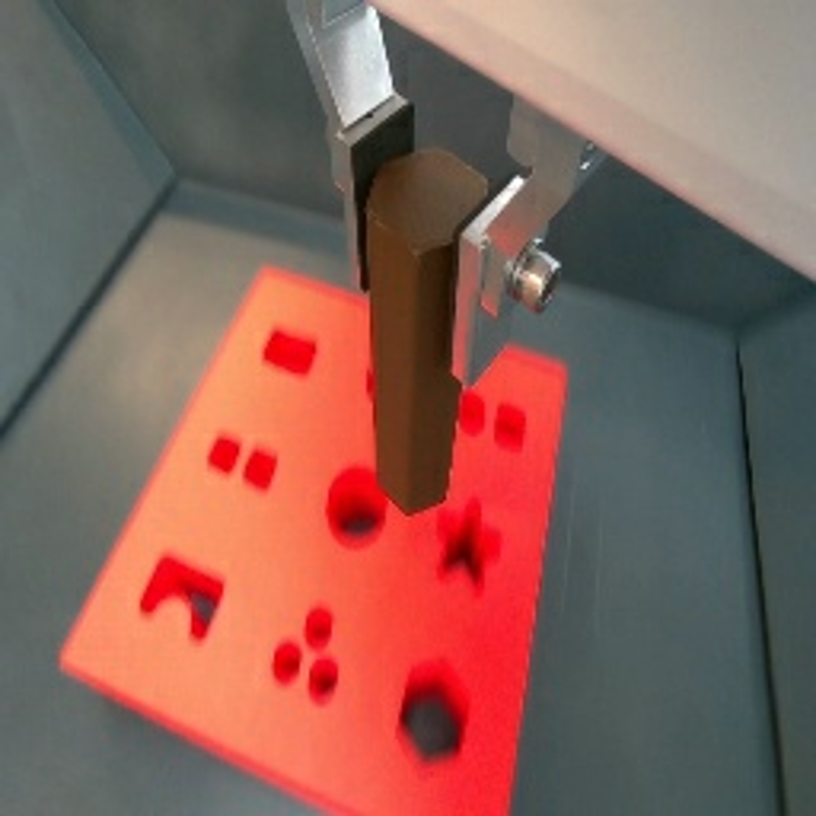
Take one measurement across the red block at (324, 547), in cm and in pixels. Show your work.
Actual span ~ 23.0 cm
Opposite edges: (146, 489), (534, 616)
Span in the image = sqrt((534 - 146)**2 + (616 - 489)**2) = 408 px
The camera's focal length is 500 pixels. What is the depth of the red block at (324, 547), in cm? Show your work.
Distance from the camera = focal length * actual span / span in the image = 500 * 23.0 / 408 = 28.2 cm
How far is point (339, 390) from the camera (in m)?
0.328
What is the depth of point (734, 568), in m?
0.332
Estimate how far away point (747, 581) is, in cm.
32.8
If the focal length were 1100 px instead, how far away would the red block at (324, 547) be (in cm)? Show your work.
Distance from the camera = focal length * actual span / span in the image = 1100 * 23.0 / 408 = 62.0 cm
